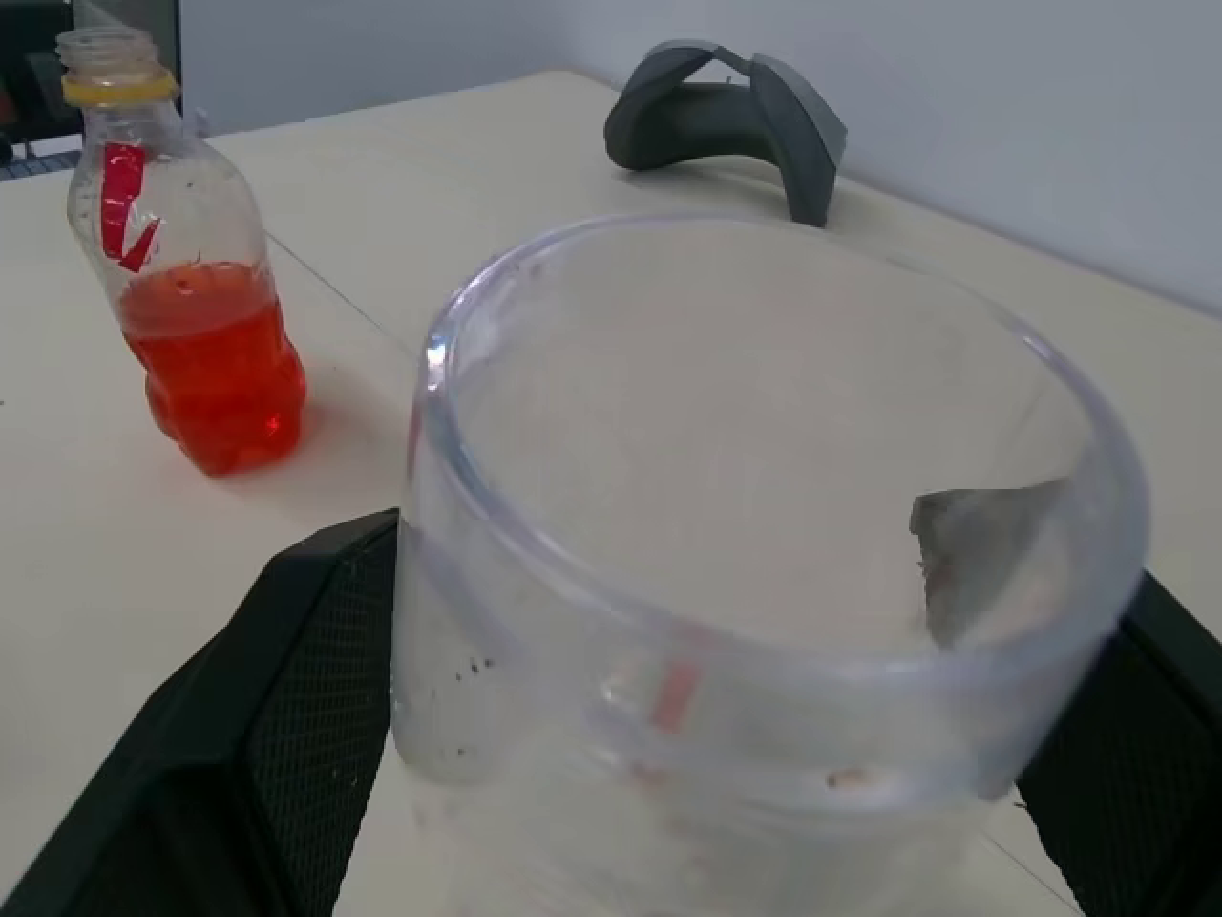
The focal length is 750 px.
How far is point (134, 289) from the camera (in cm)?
24.4
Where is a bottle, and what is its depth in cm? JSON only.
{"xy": [163, 214], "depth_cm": 23.6}
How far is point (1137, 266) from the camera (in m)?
0.484
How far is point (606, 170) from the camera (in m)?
0.571
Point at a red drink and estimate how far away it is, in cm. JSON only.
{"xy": [201, 323], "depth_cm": 25.8}
